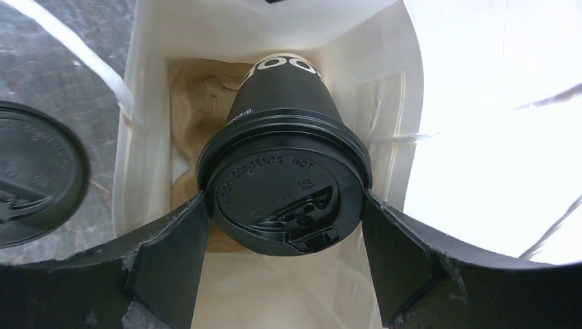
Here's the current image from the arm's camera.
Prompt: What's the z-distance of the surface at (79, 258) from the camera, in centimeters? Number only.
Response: 7.2

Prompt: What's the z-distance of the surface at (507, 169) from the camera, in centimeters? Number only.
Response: 52.5

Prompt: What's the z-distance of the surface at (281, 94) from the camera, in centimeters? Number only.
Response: 15.1

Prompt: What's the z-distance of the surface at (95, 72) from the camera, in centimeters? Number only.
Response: 29.8

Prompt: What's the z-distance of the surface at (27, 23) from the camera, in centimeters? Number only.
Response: 26.1

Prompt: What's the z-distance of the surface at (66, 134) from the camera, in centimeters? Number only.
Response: 19.4

